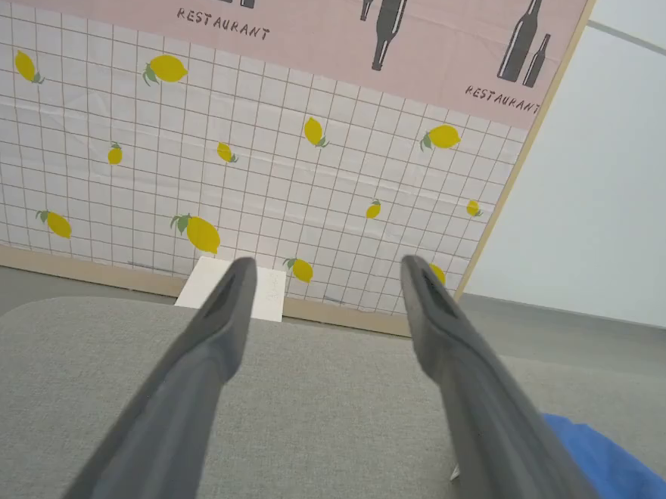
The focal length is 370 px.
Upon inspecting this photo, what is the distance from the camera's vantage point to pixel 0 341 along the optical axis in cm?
33.0

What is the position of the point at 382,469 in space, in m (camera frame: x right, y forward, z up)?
(0.039, 0.294, -0.173)

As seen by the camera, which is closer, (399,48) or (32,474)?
(32,474)

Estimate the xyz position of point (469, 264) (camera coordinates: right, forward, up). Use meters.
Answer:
(0.355, 0.980, -0.039)

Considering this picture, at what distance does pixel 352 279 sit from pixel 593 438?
2.251ft

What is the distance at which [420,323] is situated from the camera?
8.9 centimetres

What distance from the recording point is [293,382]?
13.91 inches

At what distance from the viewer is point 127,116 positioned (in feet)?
2.433

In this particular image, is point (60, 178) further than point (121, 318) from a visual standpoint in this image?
Yes

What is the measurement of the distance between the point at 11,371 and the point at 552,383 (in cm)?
57.3

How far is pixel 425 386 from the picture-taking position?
1.293 ft

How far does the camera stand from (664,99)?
0.989 m

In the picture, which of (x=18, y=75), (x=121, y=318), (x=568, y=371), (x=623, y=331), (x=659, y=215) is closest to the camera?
(x=121, y=318)

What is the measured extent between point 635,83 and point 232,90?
3.361 ft

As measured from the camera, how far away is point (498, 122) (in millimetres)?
815

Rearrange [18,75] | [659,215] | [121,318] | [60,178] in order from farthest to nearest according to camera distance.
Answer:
[659,215] > [60,178] > [18,75] > [121,318]

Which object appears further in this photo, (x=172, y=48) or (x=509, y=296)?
(x=509, y=296)

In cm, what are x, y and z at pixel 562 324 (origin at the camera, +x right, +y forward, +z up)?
(84.2, 138.7, -27.5)

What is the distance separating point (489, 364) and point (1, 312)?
107.1 centimetres

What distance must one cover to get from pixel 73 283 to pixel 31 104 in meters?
0.447

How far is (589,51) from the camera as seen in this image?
91.8 cm

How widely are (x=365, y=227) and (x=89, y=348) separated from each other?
0.667 meters

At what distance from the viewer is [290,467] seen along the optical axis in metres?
0.277
